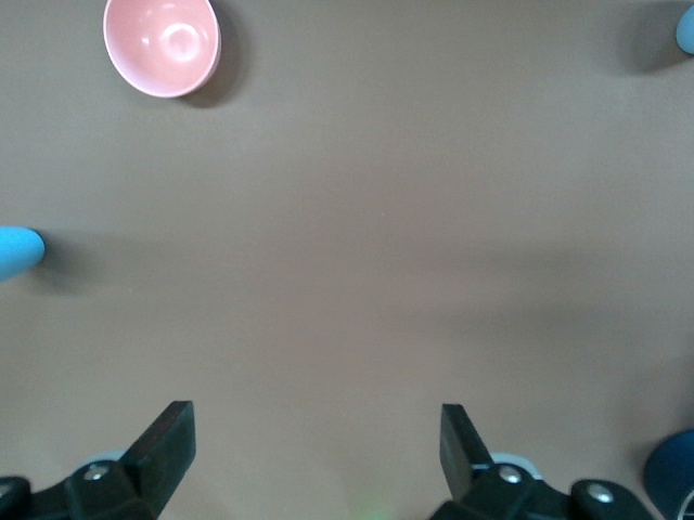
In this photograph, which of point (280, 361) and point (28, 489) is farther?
point (280, 361)

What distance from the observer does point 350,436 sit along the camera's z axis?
0.652 meters

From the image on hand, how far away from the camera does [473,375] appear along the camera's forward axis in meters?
0.613

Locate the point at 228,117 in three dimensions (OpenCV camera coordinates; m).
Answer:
(-0.159, -0.189, 0.547)

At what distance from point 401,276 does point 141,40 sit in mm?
443

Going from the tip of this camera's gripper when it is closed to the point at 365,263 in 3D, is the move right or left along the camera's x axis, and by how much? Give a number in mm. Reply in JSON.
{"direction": "right", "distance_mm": 33}

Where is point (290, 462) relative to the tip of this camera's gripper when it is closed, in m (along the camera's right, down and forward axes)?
(-0.085, 0.263, 0.508)

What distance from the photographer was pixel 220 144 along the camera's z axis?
1.825ft

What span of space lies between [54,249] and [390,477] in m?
0.618

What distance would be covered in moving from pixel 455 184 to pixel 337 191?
155mm

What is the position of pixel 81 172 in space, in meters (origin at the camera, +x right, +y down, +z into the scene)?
(-0.372, -0.124, 0.578)

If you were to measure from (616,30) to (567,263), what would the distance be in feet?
0.941

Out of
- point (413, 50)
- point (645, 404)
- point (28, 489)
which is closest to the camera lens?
point (28, 489)

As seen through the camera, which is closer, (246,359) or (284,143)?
(284,143)

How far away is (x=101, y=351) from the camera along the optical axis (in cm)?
64.4

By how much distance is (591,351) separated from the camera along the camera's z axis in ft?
1.942

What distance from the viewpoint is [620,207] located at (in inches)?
21.32

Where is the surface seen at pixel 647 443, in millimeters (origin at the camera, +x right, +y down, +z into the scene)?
(446, 272, 622)

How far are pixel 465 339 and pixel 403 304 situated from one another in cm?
10.3

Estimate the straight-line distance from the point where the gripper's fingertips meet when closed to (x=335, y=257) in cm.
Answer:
42.5

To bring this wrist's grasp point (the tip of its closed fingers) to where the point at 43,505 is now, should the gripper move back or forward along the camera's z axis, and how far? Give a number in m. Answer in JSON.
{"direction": "back", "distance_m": 0.064}

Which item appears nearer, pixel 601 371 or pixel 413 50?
pixel 413 50

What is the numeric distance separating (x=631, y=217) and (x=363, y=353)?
405 mm

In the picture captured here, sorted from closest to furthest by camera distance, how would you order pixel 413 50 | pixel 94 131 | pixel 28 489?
1. pixel 28 489
2. pixel 413 50
3. pixel 94 131

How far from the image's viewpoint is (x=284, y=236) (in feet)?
1.906

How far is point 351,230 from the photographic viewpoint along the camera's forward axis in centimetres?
57.2

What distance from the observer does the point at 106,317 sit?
2.068 feet
